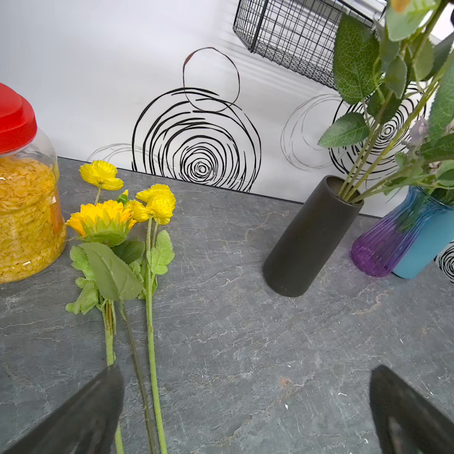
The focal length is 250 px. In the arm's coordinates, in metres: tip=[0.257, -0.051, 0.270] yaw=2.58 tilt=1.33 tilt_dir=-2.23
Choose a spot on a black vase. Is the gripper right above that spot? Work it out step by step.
Black vase: pixel (310, 240)
Spot straight below the gripper: below the picture
Gap right in the picture ≈ 0.151 m
Gap up in the picture ≈ 0.247 m
Picture right, in the arm's axes = (cos(yaw), sin(yaw)) = (cos(2.58), sin(2.58)) = (-0.846, 0.533)
Picture up, in the arm's axes = (-sin(yaw), cos(yaw)) = (-0.533, -0.846)
Move = gap right · picture right + gap up · picture up = 0.151 · (-0.846, 0.533) + 0.247 · (-0.533, -0.846) = (-0.259, -0.128) m
Target = tip + move = (0.257, -0.051) + (-0.259, -0.128) = (-0.002, -0.179) m
Distance to move = √((-0.259)² + (-0.128)²) = 0.289 m
Lined up (within 0.02 m)? 0.289 ≥ 0.02, so no
